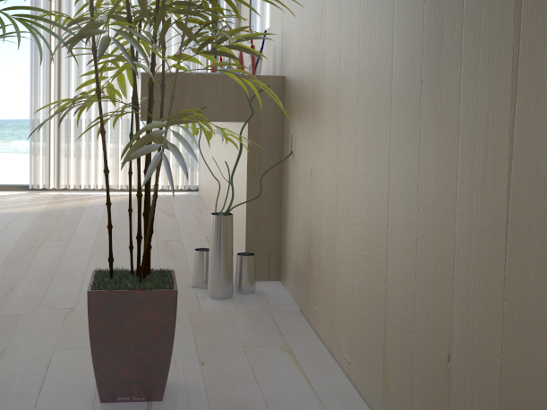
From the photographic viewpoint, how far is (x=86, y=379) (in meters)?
1.98

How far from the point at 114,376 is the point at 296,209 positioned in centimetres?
106

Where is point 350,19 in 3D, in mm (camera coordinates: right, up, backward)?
(198, 475, -2007)

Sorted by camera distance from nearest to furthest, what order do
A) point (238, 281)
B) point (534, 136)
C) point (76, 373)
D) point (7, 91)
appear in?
point (534, 136), point (76, 373), point (238, 281), point (7, 91)

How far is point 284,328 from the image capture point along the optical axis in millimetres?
2441

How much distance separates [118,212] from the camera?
179 inches

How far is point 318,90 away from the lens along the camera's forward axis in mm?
2377

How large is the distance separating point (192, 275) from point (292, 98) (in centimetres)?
74

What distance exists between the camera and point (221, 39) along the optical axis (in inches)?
70.6

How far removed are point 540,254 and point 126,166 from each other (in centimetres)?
446

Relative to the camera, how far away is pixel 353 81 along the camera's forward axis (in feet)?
6.53

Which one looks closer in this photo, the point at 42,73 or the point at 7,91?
the point at 42,73

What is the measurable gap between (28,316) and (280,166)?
1053 mm

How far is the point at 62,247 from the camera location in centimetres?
353

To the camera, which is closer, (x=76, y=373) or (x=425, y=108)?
(x=425, y=108)

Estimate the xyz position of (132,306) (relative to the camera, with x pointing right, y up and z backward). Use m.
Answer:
(-0.32, -0.23, -1.79)

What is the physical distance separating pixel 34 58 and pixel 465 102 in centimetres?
436

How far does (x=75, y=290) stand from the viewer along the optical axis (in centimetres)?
281

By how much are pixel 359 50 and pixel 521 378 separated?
101 cm

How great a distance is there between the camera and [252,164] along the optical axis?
9.69 feet

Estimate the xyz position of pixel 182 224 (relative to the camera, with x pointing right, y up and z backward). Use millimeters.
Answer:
(-486, -101, -4225)

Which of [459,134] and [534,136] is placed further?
[459,134]

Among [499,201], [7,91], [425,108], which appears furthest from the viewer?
[7,91]
